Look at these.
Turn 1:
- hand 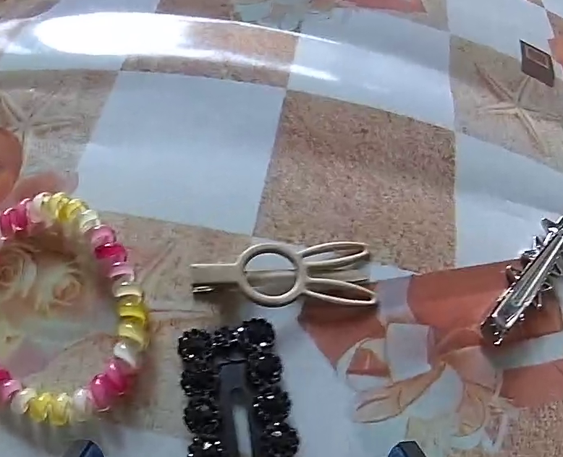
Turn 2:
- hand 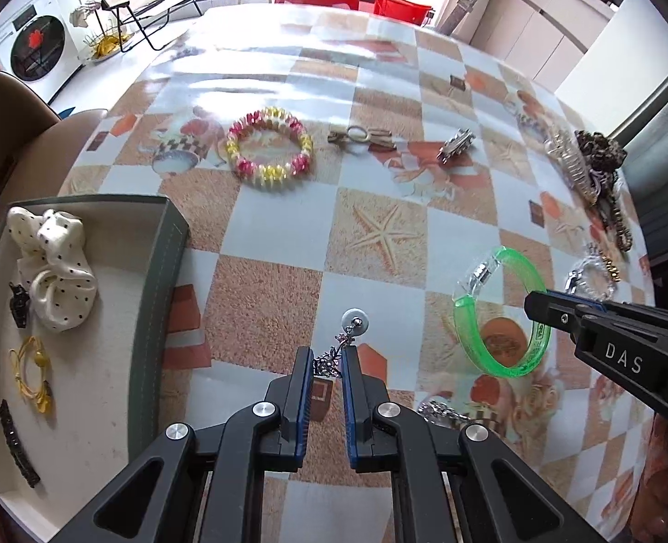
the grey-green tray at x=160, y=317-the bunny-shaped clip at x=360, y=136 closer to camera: the grey-green tray
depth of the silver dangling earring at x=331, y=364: 129 mm
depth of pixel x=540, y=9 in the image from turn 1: 214 mm
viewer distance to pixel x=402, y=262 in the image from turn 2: 182 mm
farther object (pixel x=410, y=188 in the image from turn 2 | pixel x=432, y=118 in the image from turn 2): pixel x=432, y=118 in the image from turn 2
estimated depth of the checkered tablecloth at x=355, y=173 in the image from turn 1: 153 mm
